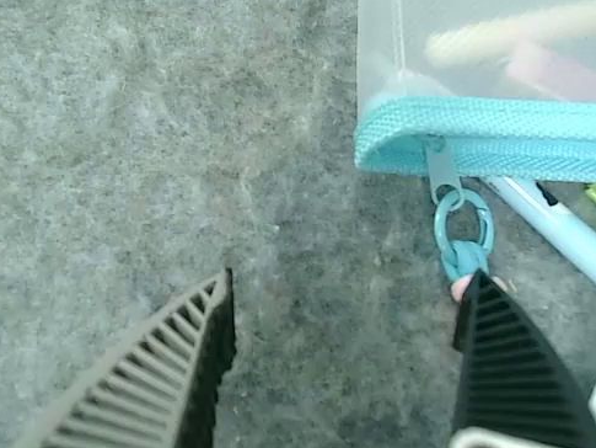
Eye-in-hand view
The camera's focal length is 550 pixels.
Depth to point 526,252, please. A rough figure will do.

The depth is 0.16 meters.

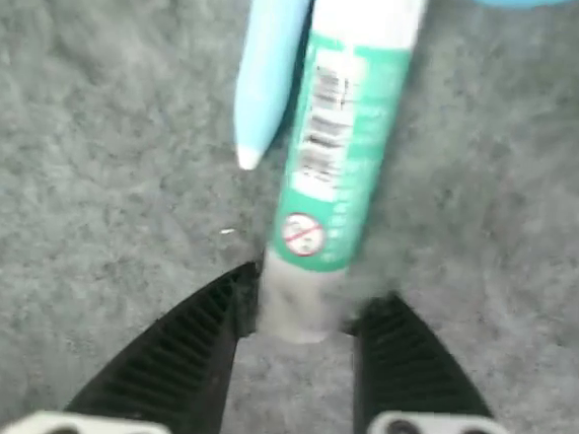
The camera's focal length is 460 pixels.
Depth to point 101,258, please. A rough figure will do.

The depth is 0.13 meters.

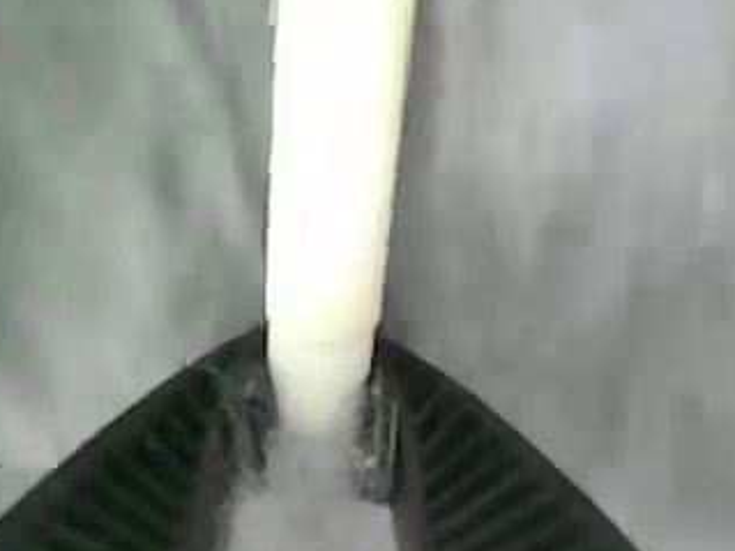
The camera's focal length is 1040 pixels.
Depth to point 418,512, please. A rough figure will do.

The depth is 0.11 meters.

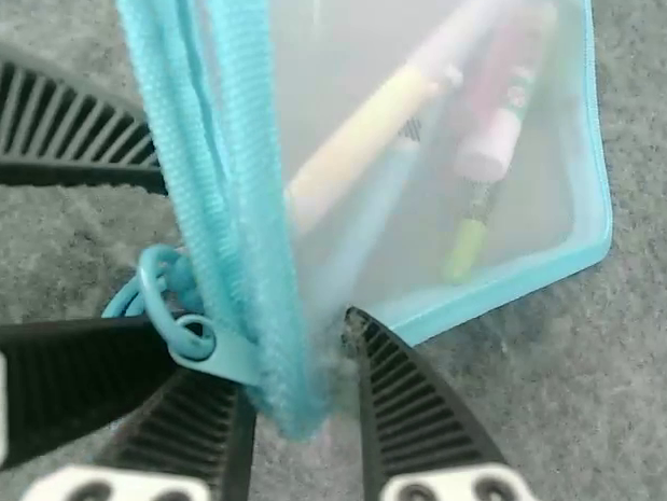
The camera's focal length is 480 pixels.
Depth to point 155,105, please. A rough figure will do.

The depth is 0.09 meters.

